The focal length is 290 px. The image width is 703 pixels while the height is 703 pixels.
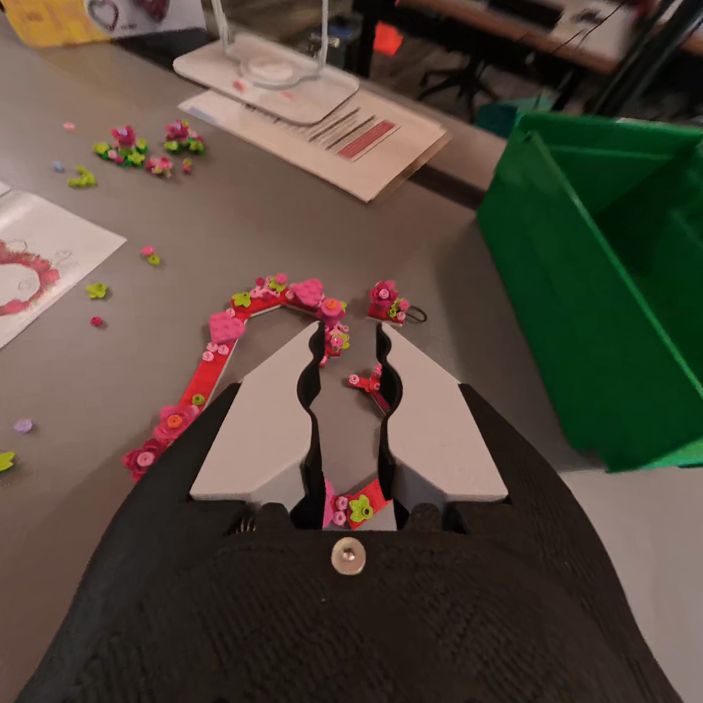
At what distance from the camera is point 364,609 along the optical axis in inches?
1.74

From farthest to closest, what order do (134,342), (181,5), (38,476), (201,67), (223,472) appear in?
(181,5) > (201,67) > (134,342) > (38,476) > (223,472)

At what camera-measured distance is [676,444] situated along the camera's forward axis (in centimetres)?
15.6

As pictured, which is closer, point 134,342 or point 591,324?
point 591,324

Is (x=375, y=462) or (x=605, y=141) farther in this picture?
(x=605, y=141)

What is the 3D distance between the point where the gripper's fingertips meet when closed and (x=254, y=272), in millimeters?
158

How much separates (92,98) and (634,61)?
1586mm

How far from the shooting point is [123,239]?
0.267 meters

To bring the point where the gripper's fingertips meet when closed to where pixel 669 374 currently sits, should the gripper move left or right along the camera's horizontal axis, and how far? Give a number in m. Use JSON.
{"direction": "right", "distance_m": 0.169}

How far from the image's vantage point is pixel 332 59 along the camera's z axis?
1611 millimetres

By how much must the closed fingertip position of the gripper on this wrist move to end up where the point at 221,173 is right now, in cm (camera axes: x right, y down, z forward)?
(-14.3, -18.2, 17.1)

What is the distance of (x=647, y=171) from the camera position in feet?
1.047

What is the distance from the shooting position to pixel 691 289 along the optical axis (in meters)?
0.296

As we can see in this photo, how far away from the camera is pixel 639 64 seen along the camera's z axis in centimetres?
33.6

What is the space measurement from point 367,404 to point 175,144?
0.351 metres

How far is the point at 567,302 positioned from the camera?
8.74 inches

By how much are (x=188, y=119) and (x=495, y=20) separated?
4.376ft

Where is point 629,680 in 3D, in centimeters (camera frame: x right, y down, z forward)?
(3.7, 4.4, 3.9)

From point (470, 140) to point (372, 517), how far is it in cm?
50.0

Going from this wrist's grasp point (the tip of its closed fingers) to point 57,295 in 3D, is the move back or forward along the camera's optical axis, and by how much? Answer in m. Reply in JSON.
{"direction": "forward", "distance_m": 0.081}

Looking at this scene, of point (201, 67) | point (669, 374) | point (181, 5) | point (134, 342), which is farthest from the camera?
point (181, 5)

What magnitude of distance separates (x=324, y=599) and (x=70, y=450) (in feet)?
0.744

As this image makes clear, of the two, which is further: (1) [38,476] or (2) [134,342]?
(2) [134,342]

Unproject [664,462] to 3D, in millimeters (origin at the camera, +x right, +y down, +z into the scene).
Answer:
(188, 67, 177)

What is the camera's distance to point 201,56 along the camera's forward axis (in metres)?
0.423

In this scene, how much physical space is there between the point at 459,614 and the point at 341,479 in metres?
0.166

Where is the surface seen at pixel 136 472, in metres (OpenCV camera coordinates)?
(-0.121, 0.068, 0.165)
